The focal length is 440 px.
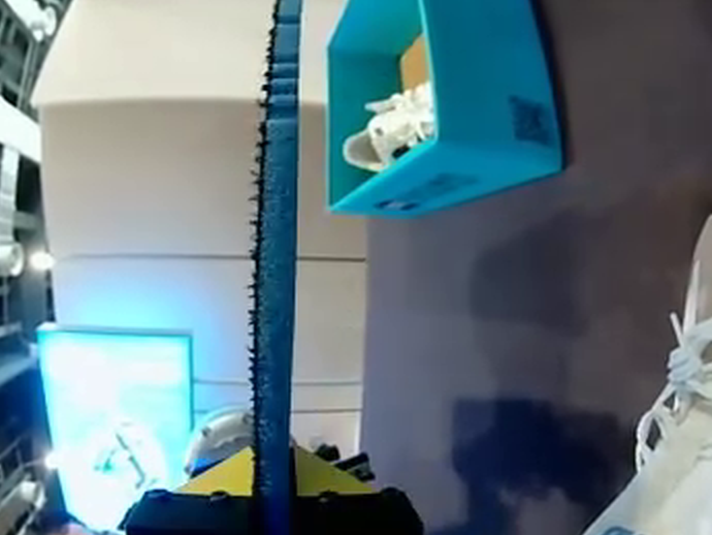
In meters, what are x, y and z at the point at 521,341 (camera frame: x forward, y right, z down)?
(0.434, 0.177, 0.075)

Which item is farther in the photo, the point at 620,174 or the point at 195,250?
the point at 195,250

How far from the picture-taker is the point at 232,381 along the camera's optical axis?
6.265ft

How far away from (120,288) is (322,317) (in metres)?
0.940

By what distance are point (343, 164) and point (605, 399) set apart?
51.8 centimetres

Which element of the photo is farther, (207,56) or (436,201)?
(207,56)

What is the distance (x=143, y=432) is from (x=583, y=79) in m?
1.811

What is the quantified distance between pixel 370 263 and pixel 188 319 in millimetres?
1245

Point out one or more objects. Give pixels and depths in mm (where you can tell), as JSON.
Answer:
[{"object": "insole", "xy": [275, 236]}, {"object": "shoebox", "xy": [434, 71], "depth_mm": 329}]

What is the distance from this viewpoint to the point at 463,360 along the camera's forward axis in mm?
542

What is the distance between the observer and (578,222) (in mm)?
357

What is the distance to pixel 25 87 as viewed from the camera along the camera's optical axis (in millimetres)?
5021

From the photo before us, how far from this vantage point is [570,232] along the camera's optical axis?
36.9 cm

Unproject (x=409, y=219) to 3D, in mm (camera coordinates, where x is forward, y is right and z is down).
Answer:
(718, 90, -79)

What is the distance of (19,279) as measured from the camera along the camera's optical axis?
5.618m

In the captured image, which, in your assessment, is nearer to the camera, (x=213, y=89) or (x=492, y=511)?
(x=492, y=511)

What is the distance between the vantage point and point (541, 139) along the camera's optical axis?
0.362m

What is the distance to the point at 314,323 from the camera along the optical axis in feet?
6.519
